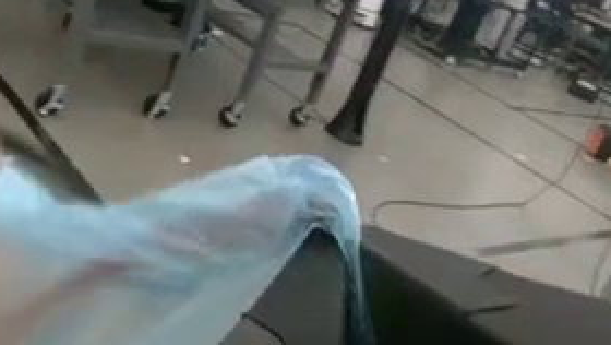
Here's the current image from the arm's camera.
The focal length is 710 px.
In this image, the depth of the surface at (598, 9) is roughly 5.55 m.
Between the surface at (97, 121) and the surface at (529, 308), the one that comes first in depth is the surface at (529, 308).
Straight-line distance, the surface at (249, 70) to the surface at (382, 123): 1.28 m.
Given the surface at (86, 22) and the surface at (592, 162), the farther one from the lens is the surface at (592, 162).
